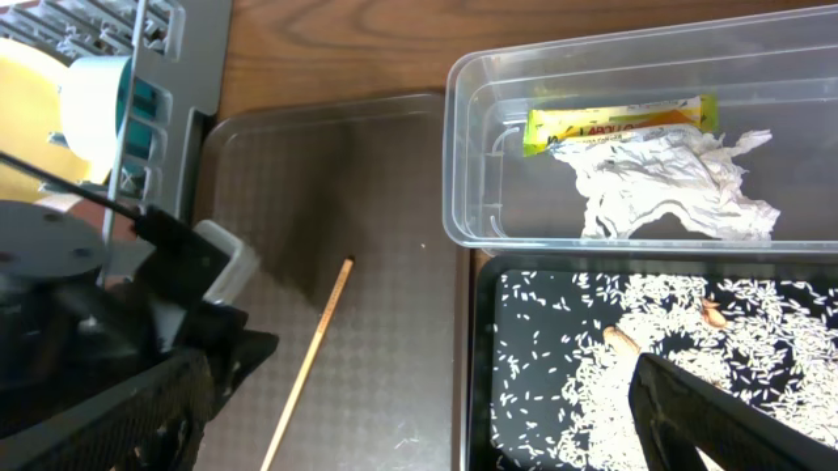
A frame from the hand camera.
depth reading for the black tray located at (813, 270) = 289 mm
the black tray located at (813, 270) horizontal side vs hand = Right
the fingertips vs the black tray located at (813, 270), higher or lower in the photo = Lower
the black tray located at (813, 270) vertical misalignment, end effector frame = Down by 72 mm
